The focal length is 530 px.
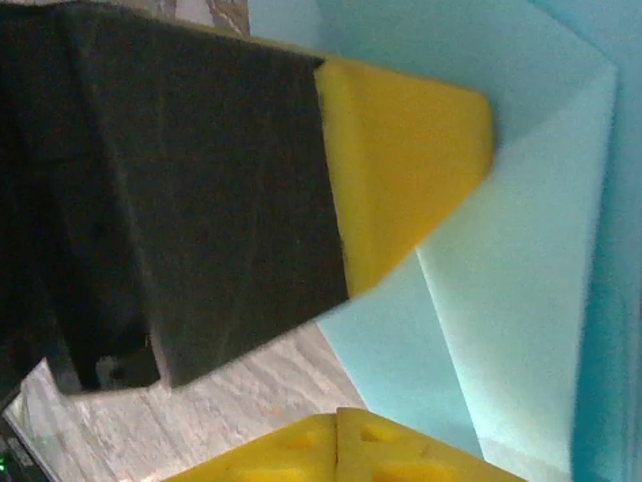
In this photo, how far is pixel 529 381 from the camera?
0.105 metres

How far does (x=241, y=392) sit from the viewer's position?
0.599 feet

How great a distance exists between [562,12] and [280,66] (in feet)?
0.172

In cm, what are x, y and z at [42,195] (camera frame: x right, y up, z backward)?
(-4.3, 0.7, -8.2)

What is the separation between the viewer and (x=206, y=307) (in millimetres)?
79

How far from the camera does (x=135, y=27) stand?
0.067 m

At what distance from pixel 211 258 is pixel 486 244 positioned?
0.189 feet

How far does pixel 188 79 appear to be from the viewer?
69mm

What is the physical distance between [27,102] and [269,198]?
3.7cm

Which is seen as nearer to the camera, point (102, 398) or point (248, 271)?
point (248, 271)

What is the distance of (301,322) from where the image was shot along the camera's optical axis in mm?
81

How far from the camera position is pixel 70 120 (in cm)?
7.6

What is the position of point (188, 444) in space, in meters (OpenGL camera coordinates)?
(-0.054, -0.084, -0.219)

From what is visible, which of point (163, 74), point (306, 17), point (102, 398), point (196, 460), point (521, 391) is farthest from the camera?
point (102, 398)

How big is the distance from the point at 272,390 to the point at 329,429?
0.091 metres

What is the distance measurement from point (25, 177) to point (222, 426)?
14.0cm

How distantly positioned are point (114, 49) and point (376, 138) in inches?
1.42

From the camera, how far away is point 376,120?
2.92 inches

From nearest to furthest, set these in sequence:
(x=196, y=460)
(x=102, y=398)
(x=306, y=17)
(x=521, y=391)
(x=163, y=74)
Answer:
(x=163, y=74) < (x=521, y=391) < (x=306, y=17) < (x=196, y=460) < (x=102, y=398)

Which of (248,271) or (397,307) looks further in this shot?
(397,307)

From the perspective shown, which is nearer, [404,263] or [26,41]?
[26,41]

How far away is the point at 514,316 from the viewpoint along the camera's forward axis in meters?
0.105

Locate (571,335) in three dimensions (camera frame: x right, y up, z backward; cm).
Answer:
(4.7, -1.8, -9.8)
